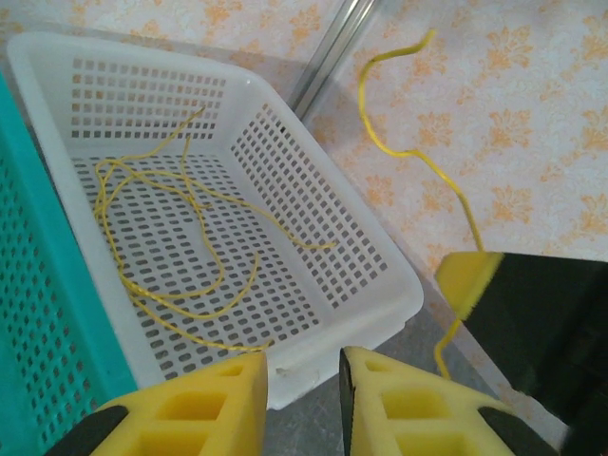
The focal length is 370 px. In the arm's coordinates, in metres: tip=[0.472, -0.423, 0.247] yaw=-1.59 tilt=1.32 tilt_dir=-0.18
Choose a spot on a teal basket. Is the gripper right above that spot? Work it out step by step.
Teal basket: at (64, 365)
Spot straight below the gripper: below the picture
Gap right in the picture ≈ -0.061 m
Gap up in the picture ≈ 0.051 m
Picture right, in the arm's axes = (cos(yaw), sin(yaw)) = (cos(-1.59), sin(-1.59)) = (-0.019, -1.000)
Picture up, in the arm's axes = (-sin(yaw), cos(yaw)) = (1.000, -0.019)
Move = gap right × picture right + gap up × picture up = -0.061 × (-0.019, -1.000) + 0.051 × (1.000, -0.019) = (0.052, 0.060) m
New position = tip + move = (0.472, -0.423) + (0.052, 0.060) = (0.524, -0.363) m
Length of the move = √(0.052² + 0.060²) = 0.079 m
Lined up (within 0.02 m)? 0.079 ≥ 0.02, so no
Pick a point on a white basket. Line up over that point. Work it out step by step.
White basket: at (102, 99)
Spot straight below the gripper: below the picture
Gap right in the picture ≈ -0.140 m
Gap up in the picture ≈ 0.309 m
Picture right, in the arm's axes = (cos(yaw), sin(yaw)) = (cos(-1.59), sin(-1.59)) = (-0.019, -1.000)
Picture up, in the arm's axes = (-sin(yaw), cos(yaw)) = (1.000, -0.019)
Move = gap right × picture right + gap up × picture up = -0.140 × (-0.019, -1.000) + 0.309 × (1.000, -0.019) = (0.312, 0.134) m
New position = tip + move = (0.472, -0.423) + (0.312, 0.134) = (0.784, -0.289) m
Length of the move = √(0.312² + 0.134²) = 0.340 m
Already lined up (within 0.02 m)? 0.340 ≥ 0.02, so no
